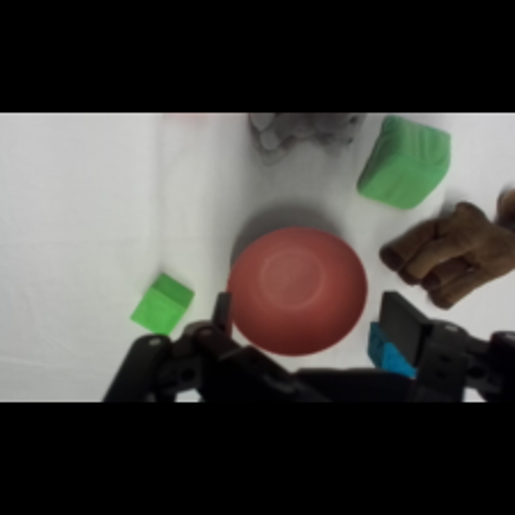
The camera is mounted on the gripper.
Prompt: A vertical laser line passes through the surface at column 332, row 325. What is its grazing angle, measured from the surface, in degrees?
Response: Roughly 36 deg.

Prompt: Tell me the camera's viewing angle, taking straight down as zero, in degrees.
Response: Roughly 17 deg.

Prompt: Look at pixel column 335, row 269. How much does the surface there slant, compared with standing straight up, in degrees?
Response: Roughly 38 deg.

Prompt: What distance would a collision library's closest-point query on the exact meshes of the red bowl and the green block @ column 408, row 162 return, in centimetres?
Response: Roughly 7 cm.

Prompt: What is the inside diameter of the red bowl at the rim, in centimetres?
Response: Roughly 17 cm.

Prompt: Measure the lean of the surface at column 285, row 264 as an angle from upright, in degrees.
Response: Roughly 86 deg.

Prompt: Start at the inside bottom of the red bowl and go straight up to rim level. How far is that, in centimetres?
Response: Roughly 5 cm.

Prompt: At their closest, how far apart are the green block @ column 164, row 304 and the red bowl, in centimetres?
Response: Roughly 6 cm.

